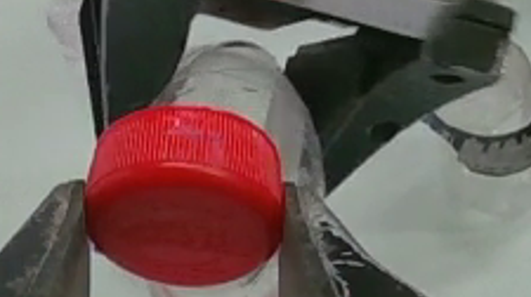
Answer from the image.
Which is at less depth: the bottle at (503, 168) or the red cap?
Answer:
The red cap
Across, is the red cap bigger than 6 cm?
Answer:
No
